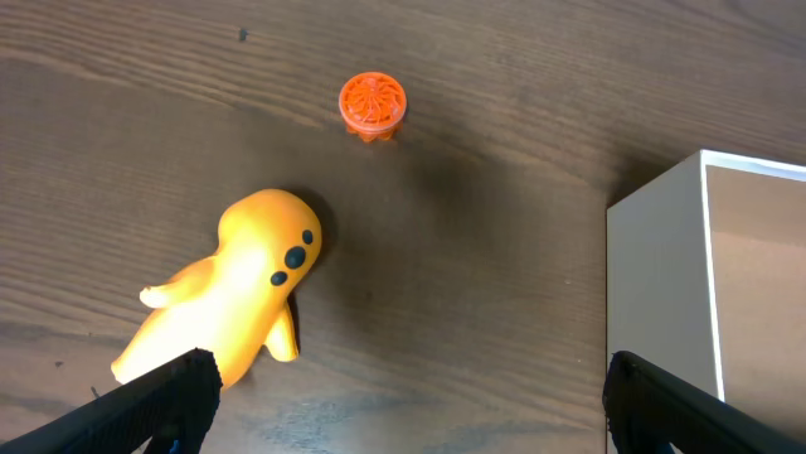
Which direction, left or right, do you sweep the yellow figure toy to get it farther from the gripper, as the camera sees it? Left.
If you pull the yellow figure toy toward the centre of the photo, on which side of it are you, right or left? Right.
